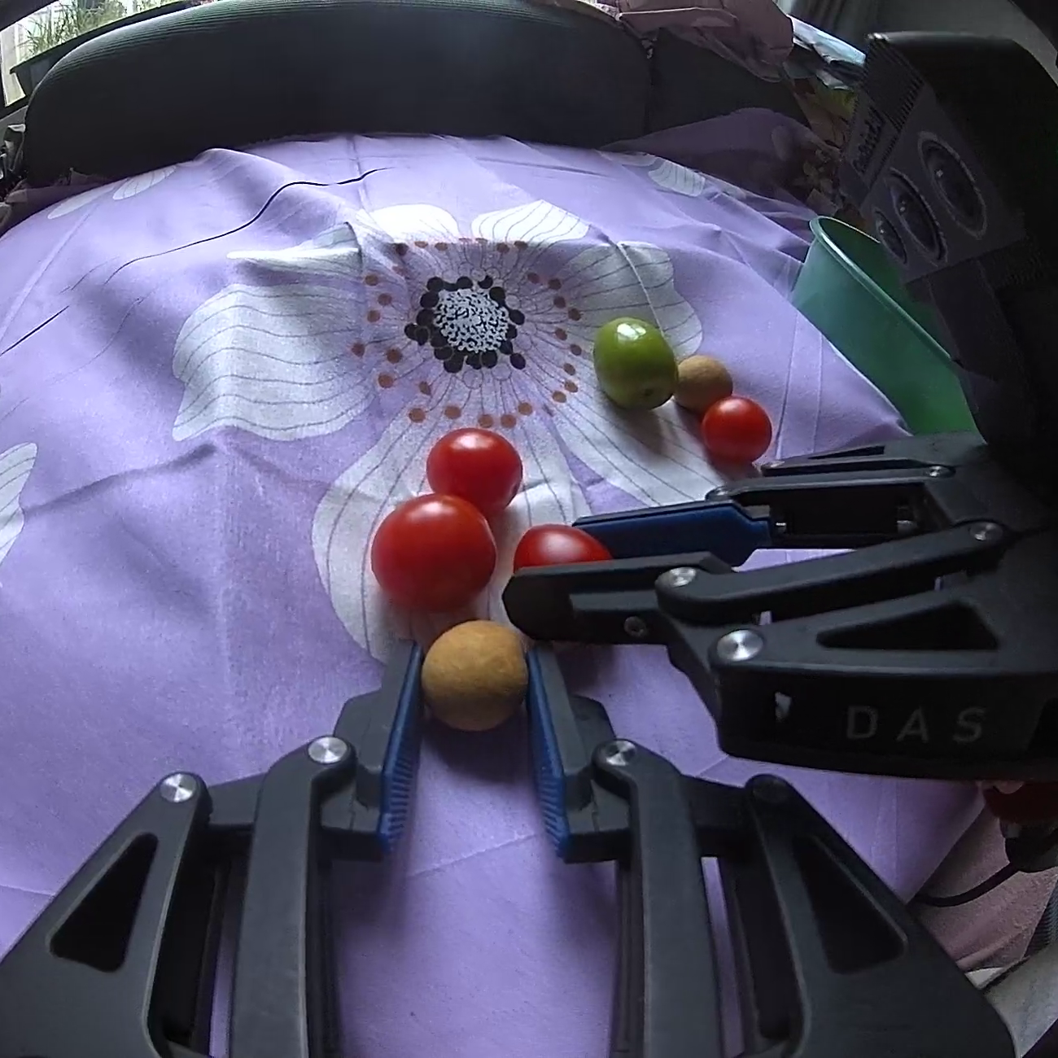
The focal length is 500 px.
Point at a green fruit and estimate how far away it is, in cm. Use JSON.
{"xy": [634, 361], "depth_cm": 16.9}
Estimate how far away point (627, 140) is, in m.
0.45
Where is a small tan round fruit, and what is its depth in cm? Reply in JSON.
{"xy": [476, 670], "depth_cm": 10.2}
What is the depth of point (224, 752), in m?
0.08
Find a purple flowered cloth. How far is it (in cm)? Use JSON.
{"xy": [128, 472], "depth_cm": 12.0}
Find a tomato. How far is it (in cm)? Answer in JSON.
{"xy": [435, 548], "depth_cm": 11.9}
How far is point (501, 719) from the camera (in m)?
0.11
